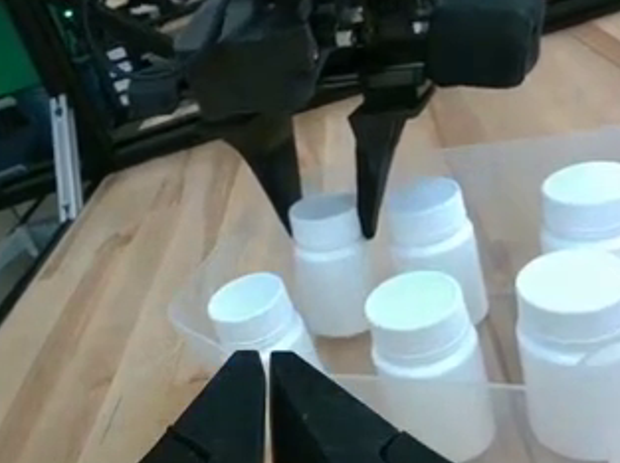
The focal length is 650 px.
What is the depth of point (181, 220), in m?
0.589
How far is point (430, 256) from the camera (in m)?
0.299
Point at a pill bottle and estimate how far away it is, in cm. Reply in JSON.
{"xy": [428, 222], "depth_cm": 29.5}
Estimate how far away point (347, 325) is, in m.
0.344
